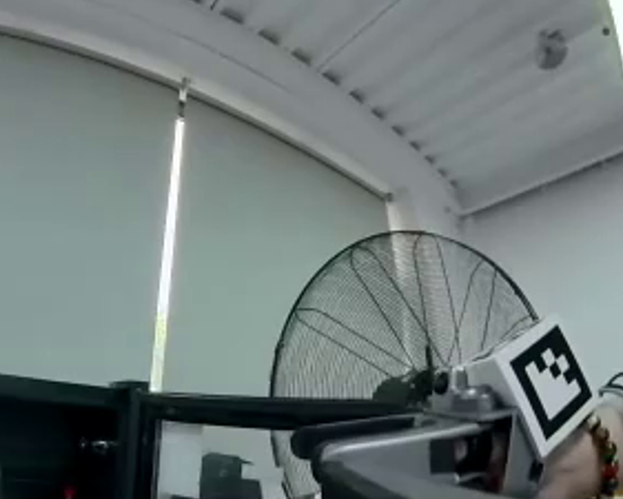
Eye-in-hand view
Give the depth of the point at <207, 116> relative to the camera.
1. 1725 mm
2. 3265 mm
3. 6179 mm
1
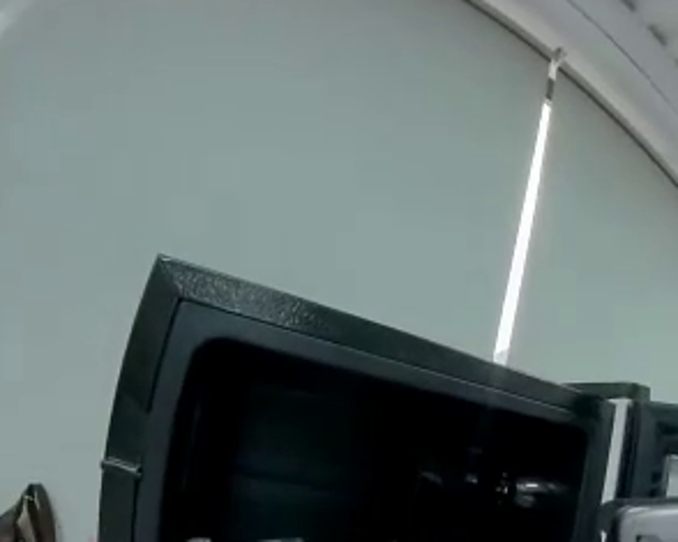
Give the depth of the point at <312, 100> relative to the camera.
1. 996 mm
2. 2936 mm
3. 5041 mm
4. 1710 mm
1
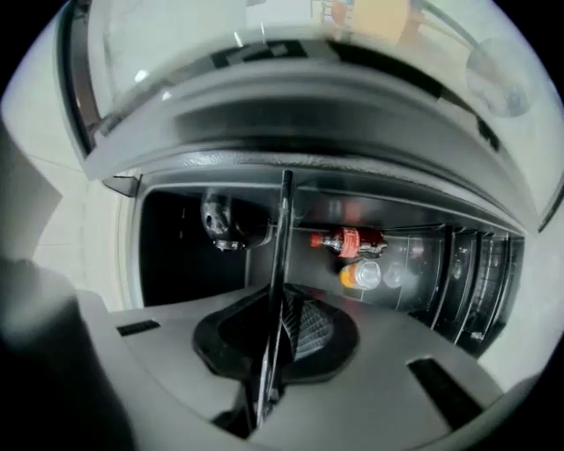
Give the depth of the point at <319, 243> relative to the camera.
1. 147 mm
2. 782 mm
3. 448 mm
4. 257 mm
4
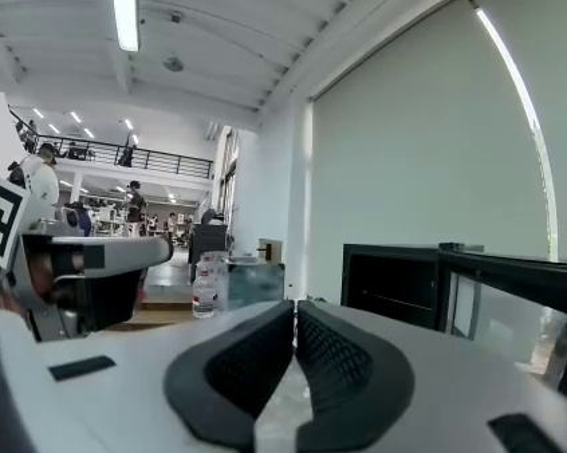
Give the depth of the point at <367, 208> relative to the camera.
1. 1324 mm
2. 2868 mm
1
